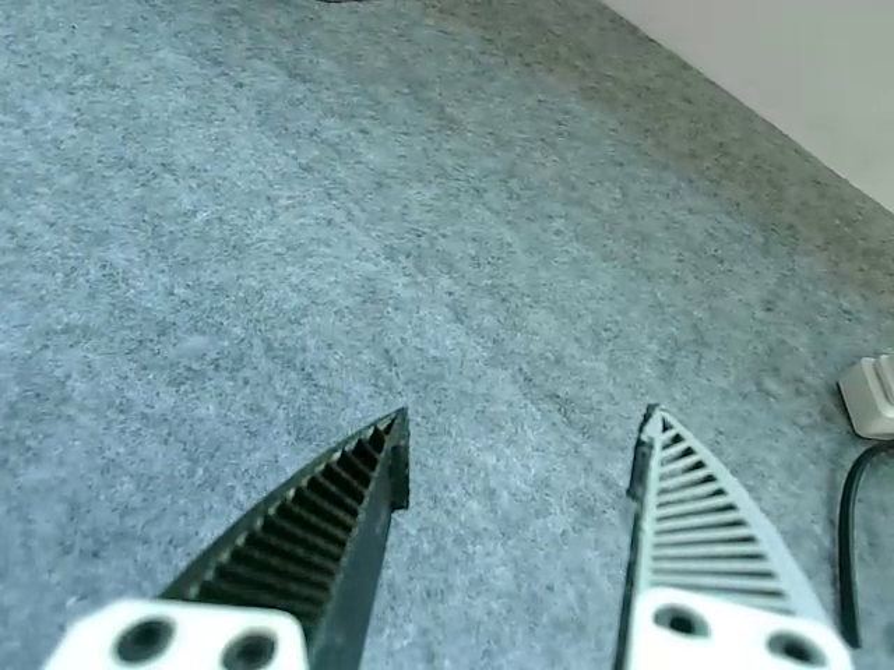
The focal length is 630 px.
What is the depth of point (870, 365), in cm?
26.6
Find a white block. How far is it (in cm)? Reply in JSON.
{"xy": [873, 395], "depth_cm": 25.7}
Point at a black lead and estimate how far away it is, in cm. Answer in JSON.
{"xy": [848, 536], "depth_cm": 22.5}
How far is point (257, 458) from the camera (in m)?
0.194
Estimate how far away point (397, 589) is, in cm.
18.1
